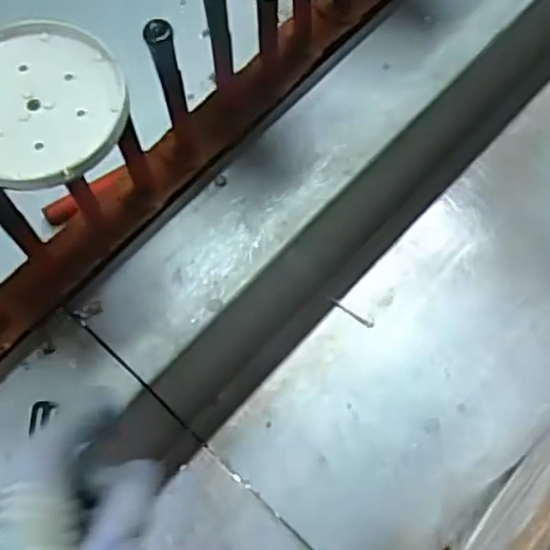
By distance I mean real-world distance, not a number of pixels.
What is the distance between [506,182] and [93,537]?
63.5cm

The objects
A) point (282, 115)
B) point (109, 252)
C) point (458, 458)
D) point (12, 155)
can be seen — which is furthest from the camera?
point (458, 458)

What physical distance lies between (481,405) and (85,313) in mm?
415

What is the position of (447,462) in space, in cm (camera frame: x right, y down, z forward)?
(17.6, 19.2, 69.4)

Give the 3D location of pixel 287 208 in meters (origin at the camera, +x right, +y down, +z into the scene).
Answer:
(0.011, -0.057, 0.596)

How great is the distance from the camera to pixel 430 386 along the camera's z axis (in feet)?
2.382

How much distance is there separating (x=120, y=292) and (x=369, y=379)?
0.960 feet

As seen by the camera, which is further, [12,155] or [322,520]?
[322,520]

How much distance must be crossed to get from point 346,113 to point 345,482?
1.174ft

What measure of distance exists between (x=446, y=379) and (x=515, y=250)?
0.169m

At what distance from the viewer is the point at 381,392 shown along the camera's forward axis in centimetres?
72.3

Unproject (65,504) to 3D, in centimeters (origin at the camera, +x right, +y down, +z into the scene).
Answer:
(-10.1, 11.1, 32.6)

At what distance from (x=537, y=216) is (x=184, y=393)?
43.6 cm

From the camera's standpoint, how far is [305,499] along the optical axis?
2.231 ft

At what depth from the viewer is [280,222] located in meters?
0.593

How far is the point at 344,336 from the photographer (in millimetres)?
739

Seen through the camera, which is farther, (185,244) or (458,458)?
(458,458)

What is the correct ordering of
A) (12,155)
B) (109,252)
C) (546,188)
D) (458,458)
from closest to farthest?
(12,155) → (109,252) → (458,458) → (546,188)

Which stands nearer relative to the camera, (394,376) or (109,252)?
(109,252)

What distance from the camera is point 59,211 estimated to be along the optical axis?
0.591 m

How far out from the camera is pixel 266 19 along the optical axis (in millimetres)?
553

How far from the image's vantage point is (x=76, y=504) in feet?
1.081

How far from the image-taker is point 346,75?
2.117ft
